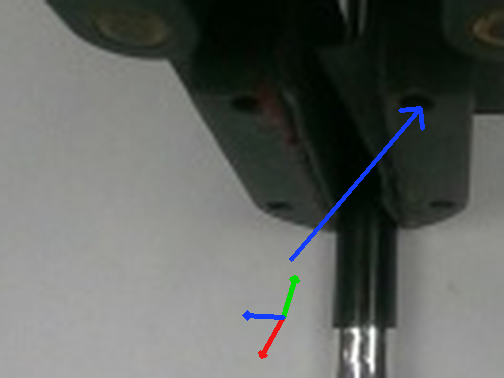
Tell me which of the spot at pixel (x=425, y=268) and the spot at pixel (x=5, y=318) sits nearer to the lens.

The spot at pixel (x=425, y=268).

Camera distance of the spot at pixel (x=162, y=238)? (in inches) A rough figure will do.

~4 in.

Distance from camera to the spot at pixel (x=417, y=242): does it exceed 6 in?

No.

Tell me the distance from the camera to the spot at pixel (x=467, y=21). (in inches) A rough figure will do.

~3 in.

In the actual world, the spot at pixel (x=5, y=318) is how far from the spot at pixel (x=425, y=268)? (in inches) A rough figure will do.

~2 in.

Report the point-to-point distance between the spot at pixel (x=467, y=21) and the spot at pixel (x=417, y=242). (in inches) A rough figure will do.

~1 in.

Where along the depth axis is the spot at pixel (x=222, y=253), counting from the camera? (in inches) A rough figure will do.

~4 in.

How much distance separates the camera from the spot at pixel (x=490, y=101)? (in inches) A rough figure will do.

~4 in.

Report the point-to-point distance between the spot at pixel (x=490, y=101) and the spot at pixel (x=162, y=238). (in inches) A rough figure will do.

~2 in.

